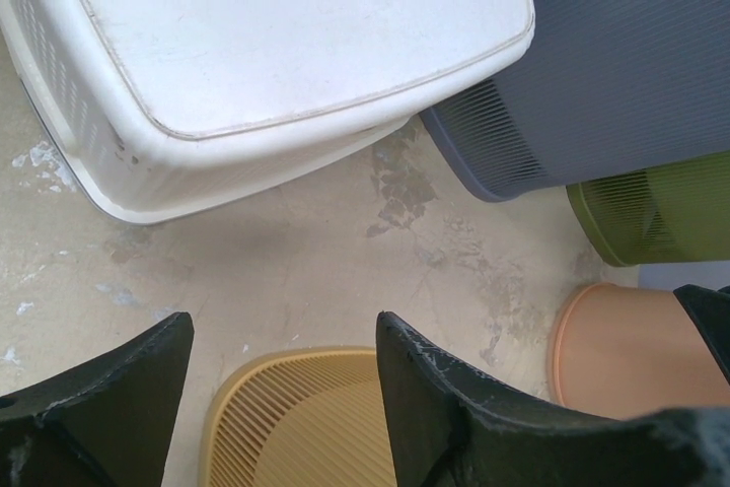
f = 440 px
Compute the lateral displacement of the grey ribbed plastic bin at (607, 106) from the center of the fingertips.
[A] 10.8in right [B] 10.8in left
A
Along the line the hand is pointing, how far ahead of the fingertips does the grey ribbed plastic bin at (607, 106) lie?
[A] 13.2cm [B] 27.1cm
B
